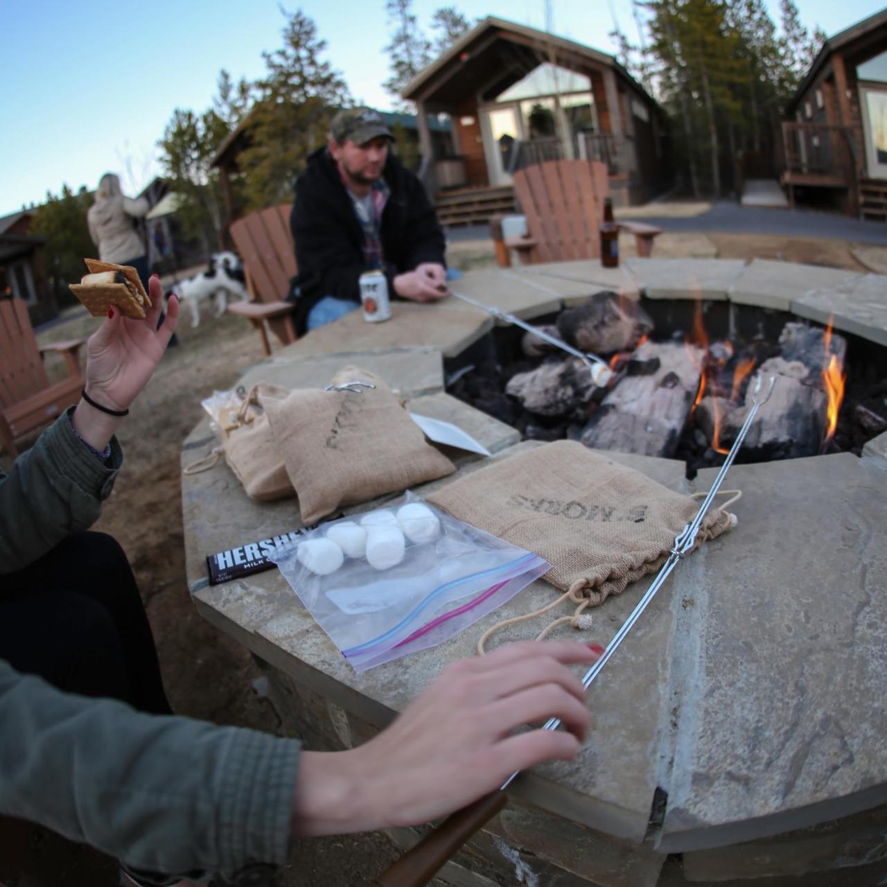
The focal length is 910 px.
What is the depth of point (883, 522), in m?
0.955
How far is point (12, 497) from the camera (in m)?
0.934
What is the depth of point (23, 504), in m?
0.938
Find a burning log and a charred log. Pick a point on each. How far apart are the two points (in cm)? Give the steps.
Burning log: pixel (788, 399), depth ≈ 125.1 cm
Charred log: pixel (648, 402), depth ≈ 131.9 cm
Gap in the image plane ≈ 17.8 cm
Depth gap = 131.9 - 125.1 = 6.8 cm
Straight-line distance = sqrt(gap in the image plane^2 + depth gap^2) = sqrt(17.8^2 + 6.8^2) = 19.1 cm
